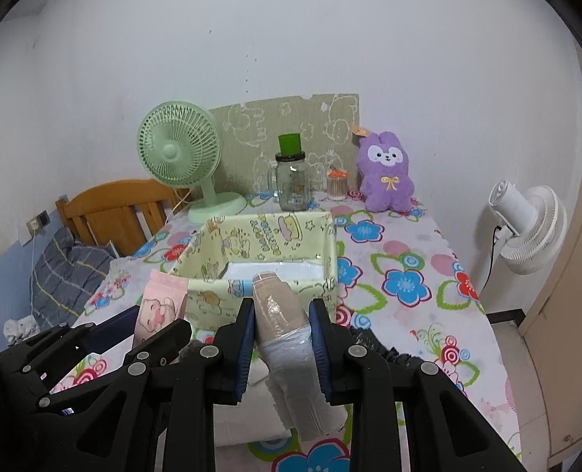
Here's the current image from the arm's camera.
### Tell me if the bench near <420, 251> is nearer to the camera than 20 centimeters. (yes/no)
no

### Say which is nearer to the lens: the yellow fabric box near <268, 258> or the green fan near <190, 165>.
yellow fabric box

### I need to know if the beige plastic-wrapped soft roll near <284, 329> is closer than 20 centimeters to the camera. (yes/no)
yes

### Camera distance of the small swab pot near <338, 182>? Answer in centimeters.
59.8

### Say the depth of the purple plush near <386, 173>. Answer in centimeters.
52.3

